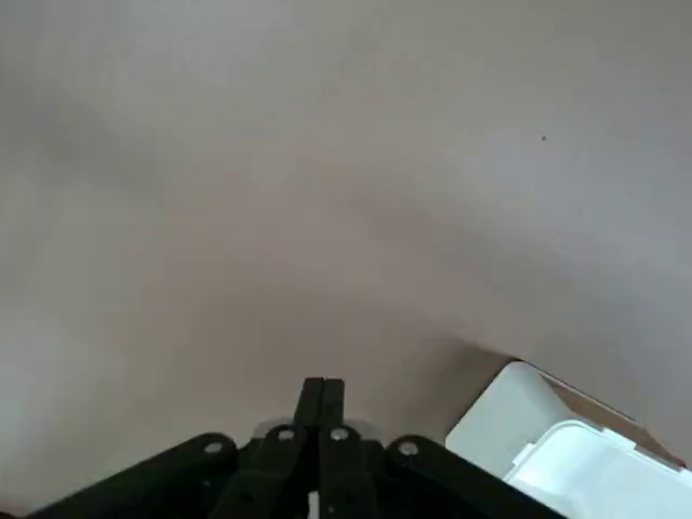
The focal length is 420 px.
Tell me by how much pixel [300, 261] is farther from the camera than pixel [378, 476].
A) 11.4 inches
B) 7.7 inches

A)

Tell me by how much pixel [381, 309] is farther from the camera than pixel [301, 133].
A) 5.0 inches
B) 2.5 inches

B)

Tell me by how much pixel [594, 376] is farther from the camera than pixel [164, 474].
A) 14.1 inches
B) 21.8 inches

A)

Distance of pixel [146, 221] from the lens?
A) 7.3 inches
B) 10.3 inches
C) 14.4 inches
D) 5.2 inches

C)

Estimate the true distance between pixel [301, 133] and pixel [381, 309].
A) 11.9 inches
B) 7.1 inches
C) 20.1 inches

B)

